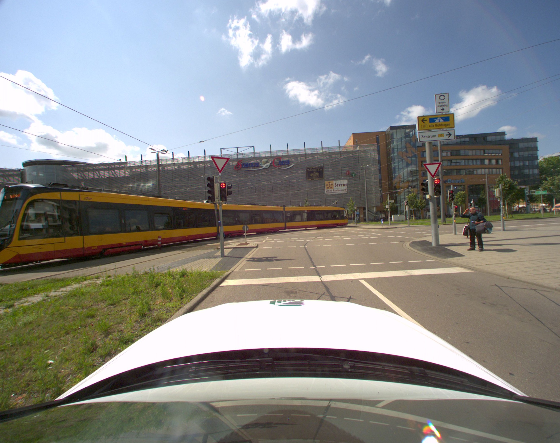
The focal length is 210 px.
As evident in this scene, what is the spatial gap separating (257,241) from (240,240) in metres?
2.03

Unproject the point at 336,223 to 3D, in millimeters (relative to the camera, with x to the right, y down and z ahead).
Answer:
(8244, 581, 33075)

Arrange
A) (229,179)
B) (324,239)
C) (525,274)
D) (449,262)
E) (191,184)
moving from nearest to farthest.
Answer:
(525,274) → (449,262) → (324,239) → (229,179) → (191,184)

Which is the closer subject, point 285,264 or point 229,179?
point 285,264

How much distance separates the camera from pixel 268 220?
25.5 m

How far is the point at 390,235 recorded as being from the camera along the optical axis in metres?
16.3

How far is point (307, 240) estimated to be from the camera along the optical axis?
15.0 meters

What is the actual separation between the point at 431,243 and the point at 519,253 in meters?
3.64

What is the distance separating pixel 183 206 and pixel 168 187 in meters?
59.9

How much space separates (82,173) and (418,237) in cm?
9371

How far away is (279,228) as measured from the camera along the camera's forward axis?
27.0m

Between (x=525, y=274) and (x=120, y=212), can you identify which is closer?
(x=525, y=274)

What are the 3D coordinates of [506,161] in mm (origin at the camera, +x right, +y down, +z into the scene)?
(76051, -19825, 71597)

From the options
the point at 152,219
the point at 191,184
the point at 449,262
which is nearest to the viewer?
the point at 449,262

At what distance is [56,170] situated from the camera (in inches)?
2746

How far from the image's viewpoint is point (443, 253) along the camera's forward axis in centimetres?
815

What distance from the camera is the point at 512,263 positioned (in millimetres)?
5953

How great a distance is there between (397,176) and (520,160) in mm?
50059

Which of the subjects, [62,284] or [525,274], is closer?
[525,274]

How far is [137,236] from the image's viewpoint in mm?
12075

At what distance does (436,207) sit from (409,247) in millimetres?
73082

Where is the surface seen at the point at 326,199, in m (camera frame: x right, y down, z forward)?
(13.17, -6.18, 64.30)

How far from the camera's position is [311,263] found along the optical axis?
726cm
